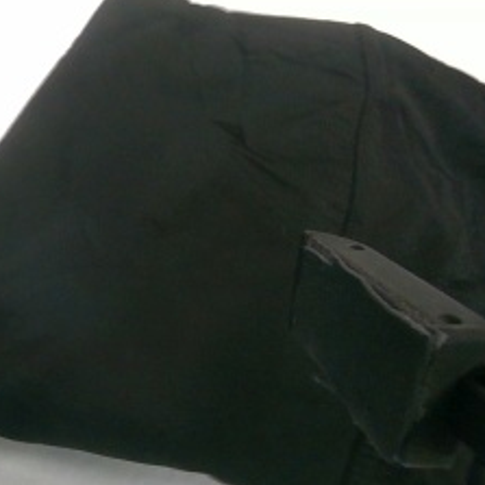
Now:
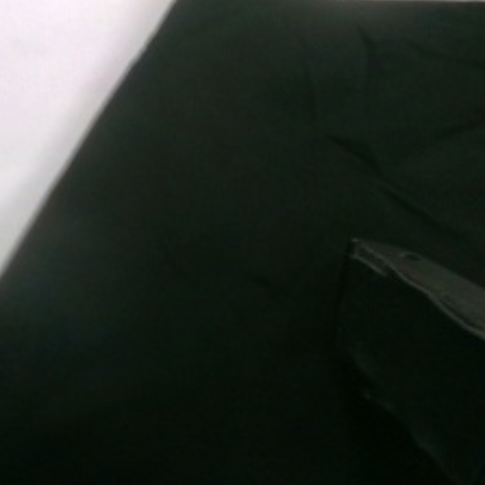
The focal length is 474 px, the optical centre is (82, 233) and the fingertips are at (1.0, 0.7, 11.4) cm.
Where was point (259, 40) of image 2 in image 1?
[163, 43]
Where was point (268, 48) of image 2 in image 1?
[170, 50]
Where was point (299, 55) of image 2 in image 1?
[190, 59]
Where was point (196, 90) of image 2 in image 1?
[111, 79]
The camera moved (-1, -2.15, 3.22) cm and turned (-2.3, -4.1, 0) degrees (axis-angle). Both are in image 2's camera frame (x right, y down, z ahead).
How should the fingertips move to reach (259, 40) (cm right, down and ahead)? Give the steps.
In image 1: (163, 43)
Lens distortion: small
Without the rotation = (163, 43) rotated by (2.3, 4.1, 0) degrees = (200, 17)
Shift in x = 200 - 259 = -59 px
Pixels from centre = 200 - 82 = 118 px
Depth = (focal length · move right - pixels from centre · move ahead) / shift = (474 · (-1) - 118 · 3.22) / (-59) = (-474 - 379.96) / (-59) = -853.96 / (-59) = 14.5 cm
Right of the camera = (x - centre x) · depth / focal length = (259 - 82) · 14.5 / 474 = 5.4 cm
Down from the camera = (y - centre y) · depth / focal length = (40 - 233) · 14.5 / 474 = -5.9 cm
From the fingertips = (right, down, depth) - fingertips = (5.4, -5.9, 14.5) - (1.0, 0.7, 11.4) = (4.4, -6.6, 3.1) cm
Between the fingers? no
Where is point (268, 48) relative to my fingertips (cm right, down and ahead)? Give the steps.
In image 1: (170, 50)
Lens distortion: small
Without the rotation = (170, 50) rotated by (2.3, 4.1, 0) degrees = (207, 25)
Shift in x = 207 - 268 = -61 px
Pixels from centre = 207 - 82 = 125 px
Depth = (focal length · move right - pixels from centre · move ahead) / shift = (474 · (-1) - 125 · 3.22) / (-61) = (-474 - 402.5) / (-61) = -876.5 / (-61) = 14.4 cm
Right of the camera = (x - centre x) · depth / focal length = (268 - 82) · 14.4 / 474 = 5.7 cm
Down from the camera = (y - centre y) · depth / focal length = (48 - 233) · 14.4 / 474 = -5.6 cm
From the fingertips = (right, down, depth) - fingertips = (5.7, -5.6, 14.4) - (1.0, 0.7, 11.4) = (4.7, -6.3, 3.0) cm
Between the fingers? no
